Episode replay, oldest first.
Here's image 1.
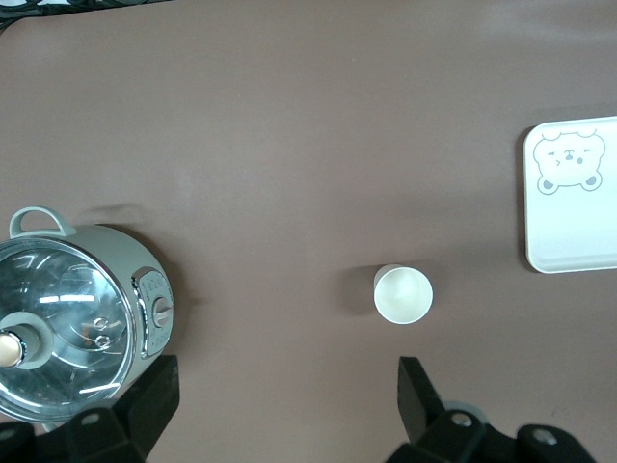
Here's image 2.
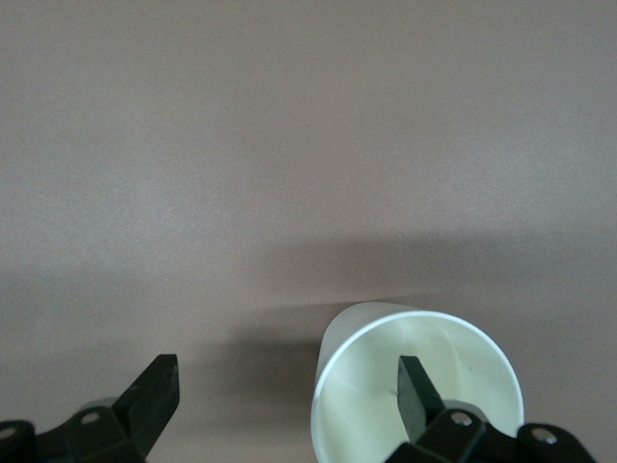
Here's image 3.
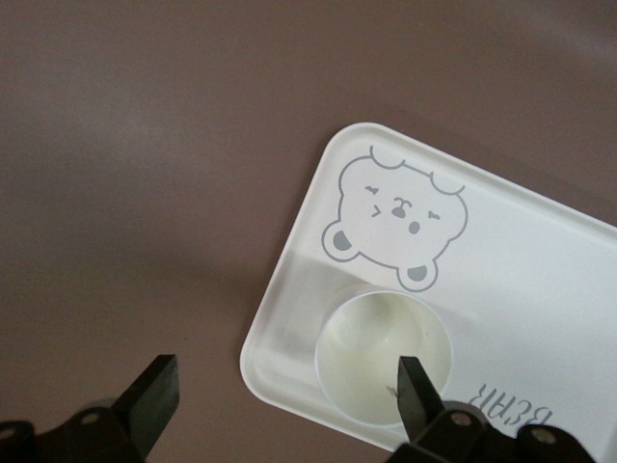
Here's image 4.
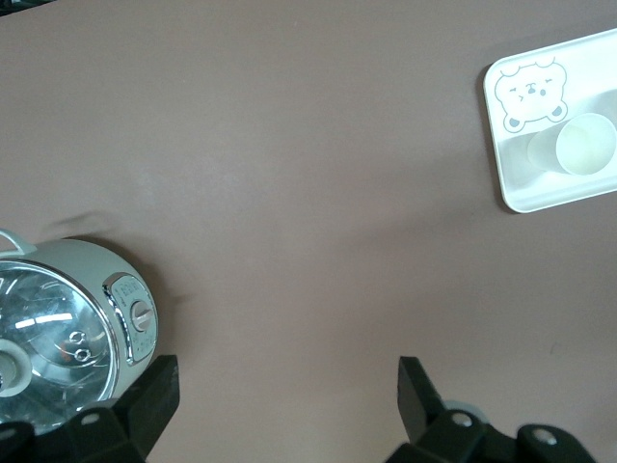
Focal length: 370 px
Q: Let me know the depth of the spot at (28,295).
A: 52.0cm
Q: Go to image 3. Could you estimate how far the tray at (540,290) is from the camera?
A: 28.8cm
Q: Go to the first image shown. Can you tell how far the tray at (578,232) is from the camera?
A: 55.7cm
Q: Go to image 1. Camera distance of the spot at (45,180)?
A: 58.4cm
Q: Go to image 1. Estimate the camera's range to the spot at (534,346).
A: 58.0cm
